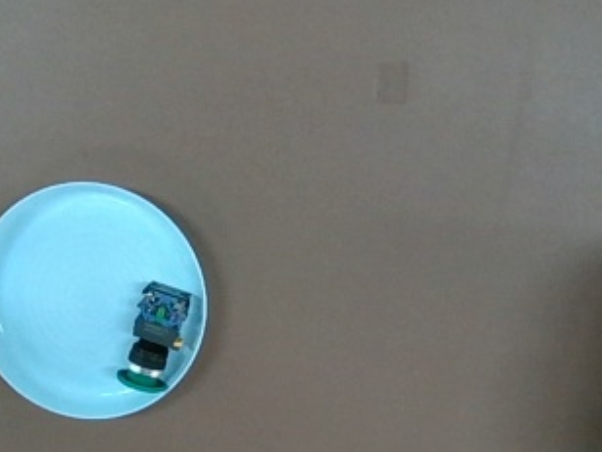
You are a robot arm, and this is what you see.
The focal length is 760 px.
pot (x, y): Not in view
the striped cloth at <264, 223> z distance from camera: Not in view
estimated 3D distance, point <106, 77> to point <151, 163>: 73 millimeters
